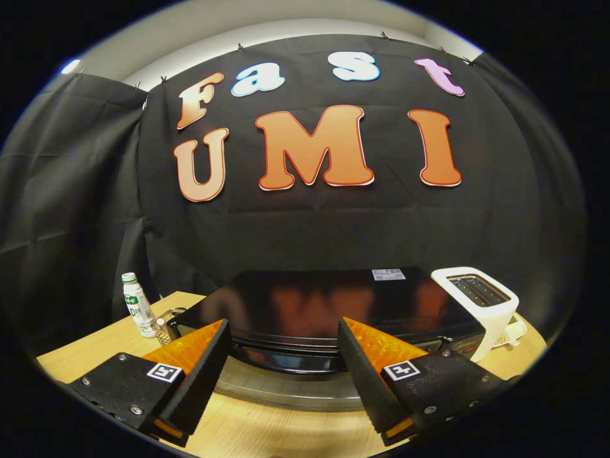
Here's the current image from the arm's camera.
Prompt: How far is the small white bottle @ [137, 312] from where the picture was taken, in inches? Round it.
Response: 12

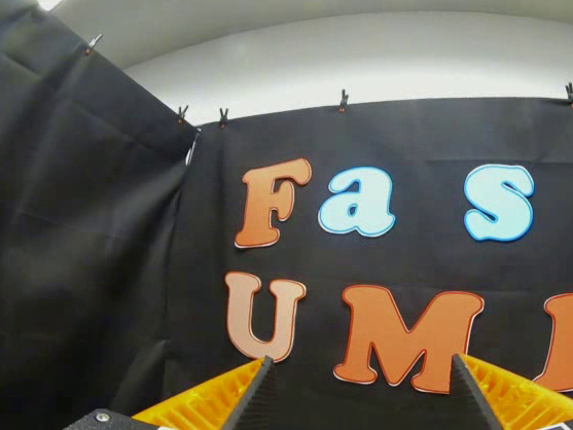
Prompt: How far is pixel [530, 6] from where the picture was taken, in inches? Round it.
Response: 56

